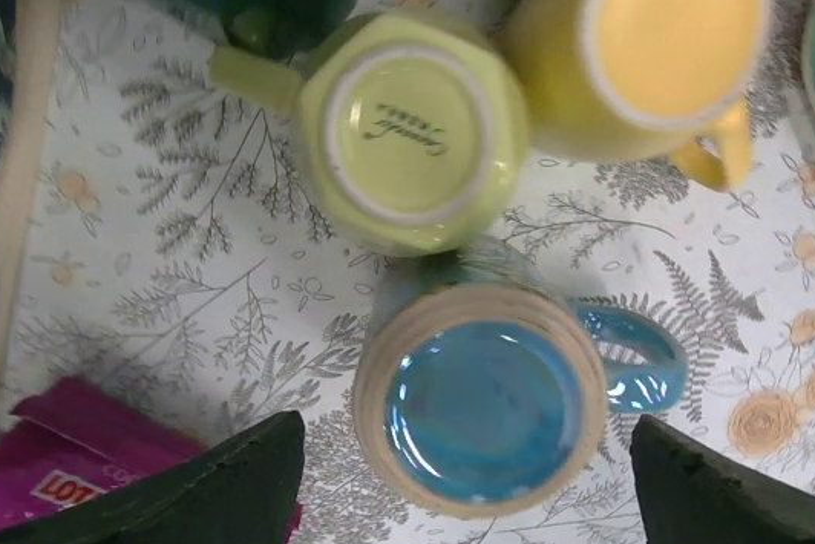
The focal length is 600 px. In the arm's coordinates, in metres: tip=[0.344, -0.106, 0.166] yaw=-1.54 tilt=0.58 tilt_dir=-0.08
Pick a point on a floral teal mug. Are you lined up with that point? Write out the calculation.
Floral teal mug: at (487, 393)
Spot straight below the gripper: (455, 376)
Gap right in the image ≈ 0.010 m
Gap up in the image ≈ -0.005 m
Image right, in the arm's axes = (cos(yaw), sin(yaw)) = (cos(-1.54), sin(-1.54)) = (0.031, -1.000)
Image up, in the arm's axes = (-sin(yaw), cos(yaw)) = (1.000, 0.031)
Move = gap right * image right + gap up * image up = 0.010 * (0.031, -1.000) + (-0.005) * (1.000, 0.031) = (-0.005, -0.010) m
Target = tip + move = (0.344, -0.106) + (-0.005, -0.010) = (0.339, -0.116) m
Length of the move = sqrt((-0.005)^2 + (-0.010)^2) = 0.011 m
Lined up (within 0.02 m)? 0.011 < 0.02, so yes
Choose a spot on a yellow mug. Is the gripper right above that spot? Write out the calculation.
Yellow mug: at (633, 63)
Spot straight below the gripper: (455, 376)
Gap right in the image ≈ 0.051 m
Gap up in the image ≈ 0.090 m
Image right, in the arm's axes = (cos(yaw), sin(yaw)) = (cos(-1.54), sin(-1.54)) = (0.031, -1.000)
Image up, in the arm's axes = (-sin(yaw), cos(yaw)) = (1.000, 0.031)
Move = gap right * image right + gap up * image up = 0.051 * (0.031, -1.000) + 0.090 * (1.000, 0.031) = (0.092, -0.048) m
Target = tip + move = (0.344, -0.106) + (0.092, -0.048) = (0.436, -0.154) m
Length of the move = sqrt(0.092^2 + (-0.048)^2) = 0.104 m
Lined up (within 0.02 m)? 0.104 >= 0.02, so no
